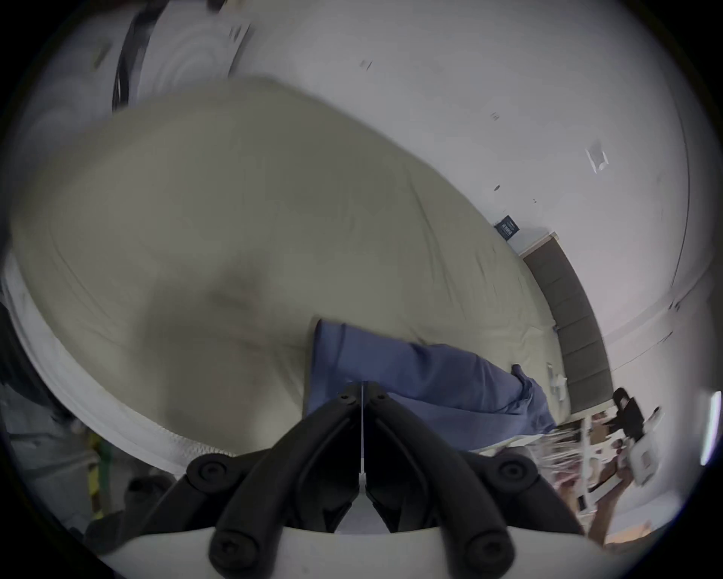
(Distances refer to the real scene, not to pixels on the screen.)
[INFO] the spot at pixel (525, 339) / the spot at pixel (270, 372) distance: 0.833 m
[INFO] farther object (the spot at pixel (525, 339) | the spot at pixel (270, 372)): the spot at pixel (525, 339)
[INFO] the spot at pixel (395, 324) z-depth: 0.246 m
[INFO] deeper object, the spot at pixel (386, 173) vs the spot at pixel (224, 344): the spot at pixel (386, 173)
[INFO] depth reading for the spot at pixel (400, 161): 0.501 m
